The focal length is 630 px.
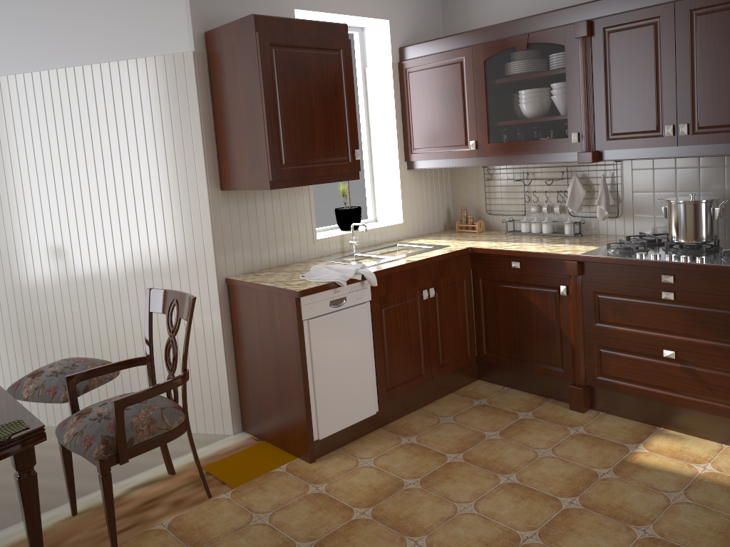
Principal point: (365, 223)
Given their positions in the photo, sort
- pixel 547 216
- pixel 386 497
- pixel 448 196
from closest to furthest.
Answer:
pixel 386 497
pixel 547 216
pixel 448 196

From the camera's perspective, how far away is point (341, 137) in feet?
10.2

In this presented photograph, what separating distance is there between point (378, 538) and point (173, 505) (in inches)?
36.0

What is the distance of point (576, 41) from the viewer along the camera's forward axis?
3.11 meters

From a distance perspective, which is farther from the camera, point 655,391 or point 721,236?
point 721,236

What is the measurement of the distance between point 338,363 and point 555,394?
1.24 meters

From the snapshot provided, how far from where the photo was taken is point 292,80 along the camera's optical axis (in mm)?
2896

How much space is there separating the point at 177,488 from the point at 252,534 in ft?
1.86

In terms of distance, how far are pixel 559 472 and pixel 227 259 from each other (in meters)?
1.83

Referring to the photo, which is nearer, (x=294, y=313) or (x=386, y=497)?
(x=386, y=497)

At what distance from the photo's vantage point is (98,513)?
8.57ft

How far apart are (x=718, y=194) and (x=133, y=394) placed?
9.34ft

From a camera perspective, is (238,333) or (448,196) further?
(448,196)

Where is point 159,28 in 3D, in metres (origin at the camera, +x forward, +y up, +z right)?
(3.09, 0.95, -1.01)

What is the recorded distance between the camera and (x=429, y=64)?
3822 millimetres

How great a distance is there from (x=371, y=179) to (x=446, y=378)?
1.41 m

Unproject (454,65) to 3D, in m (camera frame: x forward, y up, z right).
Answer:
(3.68, 0.92, 0.52)

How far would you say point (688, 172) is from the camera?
325cm

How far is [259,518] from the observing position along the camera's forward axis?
2.47 metres

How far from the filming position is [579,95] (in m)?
3.14

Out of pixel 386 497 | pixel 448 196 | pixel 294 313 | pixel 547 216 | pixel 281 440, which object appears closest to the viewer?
pixel 386 497

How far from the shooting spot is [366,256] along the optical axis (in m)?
3.54

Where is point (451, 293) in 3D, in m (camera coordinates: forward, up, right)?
(3.52, -0.39, 0.48)
